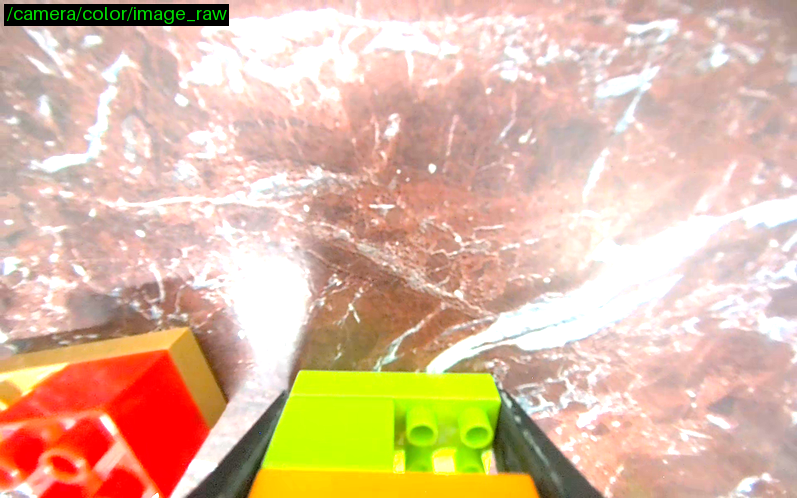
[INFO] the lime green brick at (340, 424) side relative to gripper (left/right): Left.
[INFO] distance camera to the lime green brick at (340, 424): 7.6 cm.
